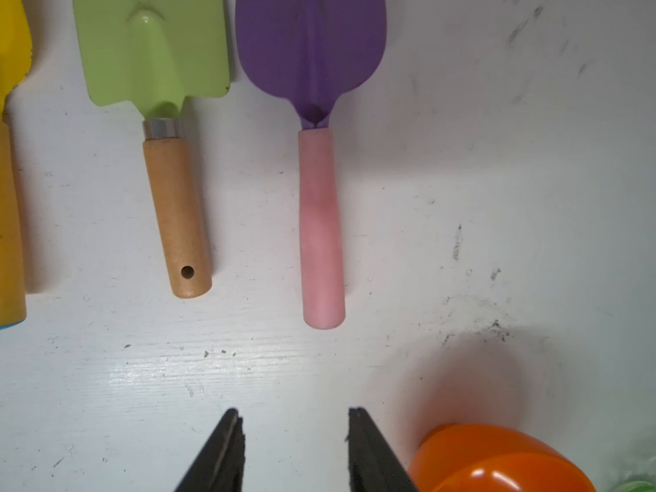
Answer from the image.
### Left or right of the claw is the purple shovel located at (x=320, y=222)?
Right

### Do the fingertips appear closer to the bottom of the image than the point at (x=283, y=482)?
No

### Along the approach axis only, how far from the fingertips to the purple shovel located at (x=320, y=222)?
8.2 centimetres

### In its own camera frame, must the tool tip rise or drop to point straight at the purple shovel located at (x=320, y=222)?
Up

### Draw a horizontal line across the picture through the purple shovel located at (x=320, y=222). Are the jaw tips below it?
Yes

